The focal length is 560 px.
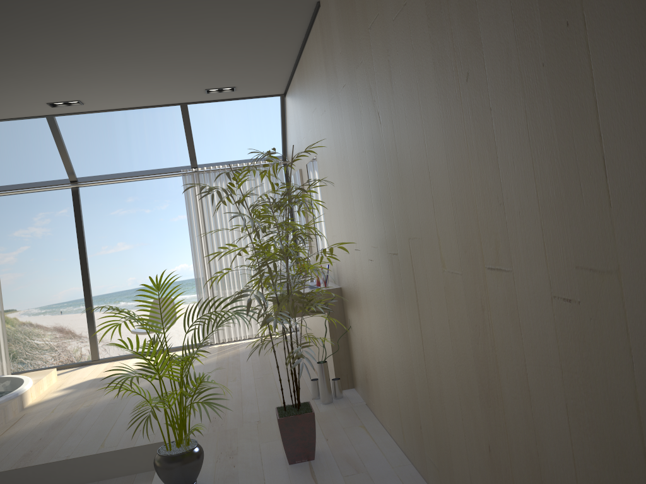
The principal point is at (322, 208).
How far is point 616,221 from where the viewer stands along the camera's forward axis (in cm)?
112

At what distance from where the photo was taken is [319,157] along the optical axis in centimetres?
450

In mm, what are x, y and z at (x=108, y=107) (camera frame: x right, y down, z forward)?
(-2230, -1054, 5815)

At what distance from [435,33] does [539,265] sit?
0.89 meters

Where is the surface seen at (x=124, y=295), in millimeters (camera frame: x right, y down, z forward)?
(-5730, 2507, 16127)

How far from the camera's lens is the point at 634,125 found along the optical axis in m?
1.04

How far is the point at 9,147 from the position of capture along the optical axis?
15.0 metres

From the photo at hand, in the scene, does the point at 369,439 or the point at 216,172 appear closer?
the point at 369,439

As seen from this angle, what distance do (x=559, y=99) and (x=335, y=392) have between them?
10.6 feet

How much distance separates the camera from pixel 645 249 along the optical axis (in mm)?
1052

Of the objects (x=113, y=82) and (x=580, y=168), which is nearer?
(x=580, y=168)

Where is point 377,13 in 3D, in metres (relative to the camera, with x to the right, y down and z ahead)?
(0.25, -0.88, 2.51)

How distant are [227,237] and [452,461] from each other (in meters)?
4.71

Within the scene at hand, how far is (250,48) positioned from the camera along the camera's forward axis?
4.51 m

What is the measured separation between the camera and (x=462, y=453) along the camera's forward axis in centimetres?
214

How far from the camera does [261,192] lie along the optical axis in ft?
22.0

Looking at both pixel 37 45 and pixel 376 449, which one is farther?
pixel 37 45

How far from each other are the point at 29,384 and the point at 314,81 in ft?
12.4

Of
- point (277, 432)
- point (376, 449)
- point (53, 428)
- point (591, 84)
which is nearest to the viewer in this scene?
point (591, 84)

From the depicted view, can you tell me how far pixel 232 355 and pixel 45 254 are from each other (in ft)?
37.7

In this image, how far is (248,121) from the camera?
55.4 ft

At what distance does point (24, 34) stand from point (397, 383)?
10.5 ft

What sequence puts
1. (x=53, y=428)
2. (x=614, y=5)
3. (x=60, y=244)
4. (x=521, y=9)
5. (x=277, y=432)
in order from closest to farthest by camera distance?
(x=614, y=5) < (x=521, y=9) < (x=277, y=432) < (x=53, y=428) < (x=60, y=244)
